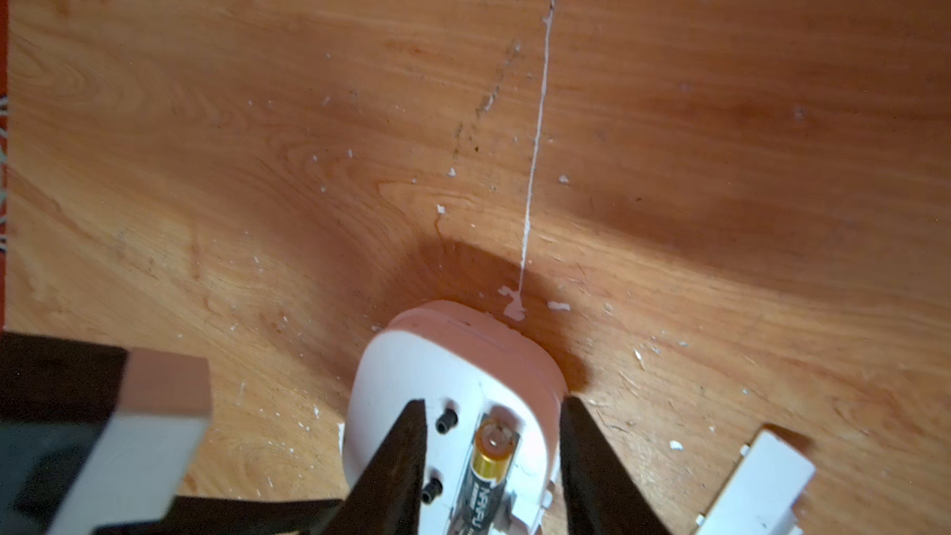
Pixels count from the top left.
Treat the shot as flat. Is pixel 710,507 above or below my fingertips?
below
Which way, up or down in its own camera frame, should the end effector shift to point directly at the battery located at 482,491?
down
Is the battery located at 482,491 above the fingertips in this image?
no
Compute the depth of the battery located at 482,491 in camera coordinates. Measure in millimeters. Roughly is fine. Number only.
129
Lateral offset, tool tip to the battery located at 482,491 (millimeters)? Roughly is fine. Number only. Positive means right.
-5
